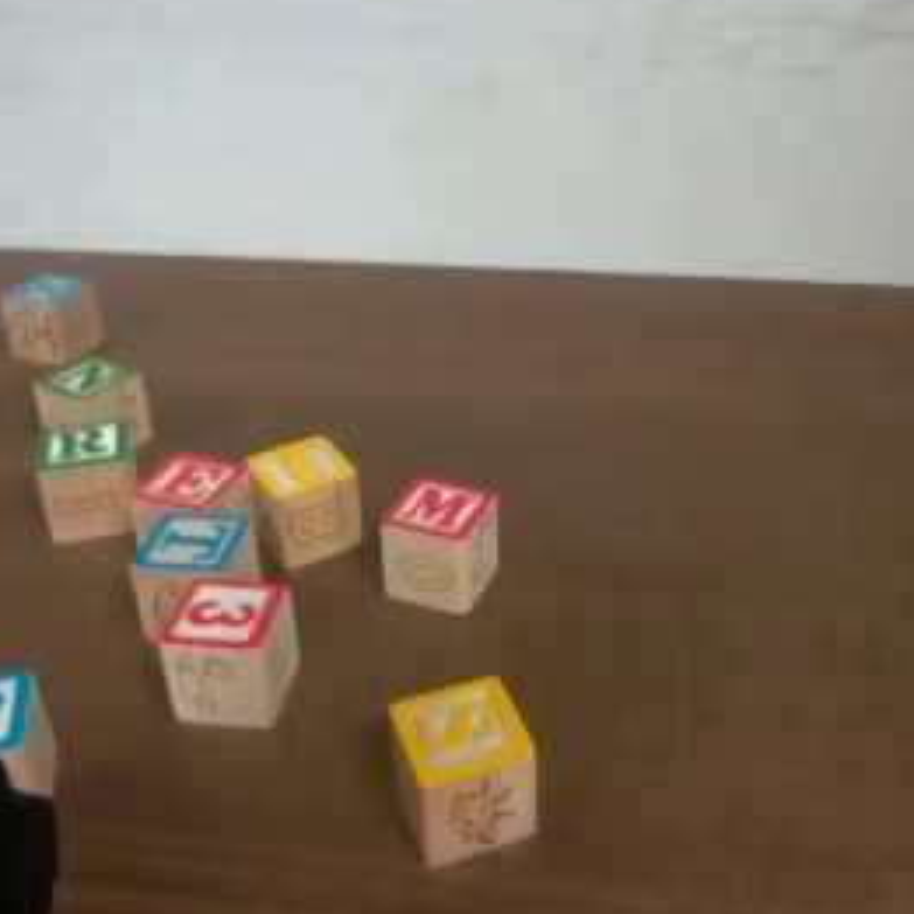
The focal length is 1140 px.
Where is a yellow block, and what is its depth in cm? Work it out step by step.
Pixel: (457, 723)
Opposite edges: (408, 746), (515, 714)
Apparent size = √((515 − 408)² + (746 − 714)²) = 112 px
Real size ≈ 2.9 cm
Depth = focal length × real size / apparent size = 1140 × 2.9 / 112 = 29.5 cm
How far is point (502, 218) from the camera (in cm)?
62.3
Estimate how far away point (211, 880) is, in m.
0.287
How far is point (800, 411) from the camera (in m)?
0.503
